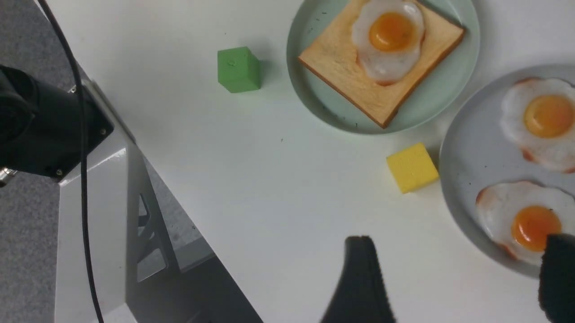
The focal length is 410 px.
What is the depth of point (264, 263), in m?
0.418
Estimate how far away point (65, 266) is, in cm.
49.7
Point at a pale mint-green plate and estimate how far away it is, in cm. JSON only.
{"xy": [314, 103], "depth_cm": 42.5}
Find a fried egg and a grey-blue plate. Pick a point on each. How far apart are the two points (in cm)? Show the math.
Fried egg: at (391, 36), depth ≈ 38.9 cm
Grey-blue plate: at (467, 153), depth ≈ 37.9 cm
Gap in the image plane ≈ 13.1 cm
Depth gap = 38.9 − 37.9 = 1.0 cm
Total distance = √(gap in the image plane² + depth gap²) = √(13.1² + 1.0²) = 13.1 cm
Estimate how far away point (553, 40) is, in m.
0.379
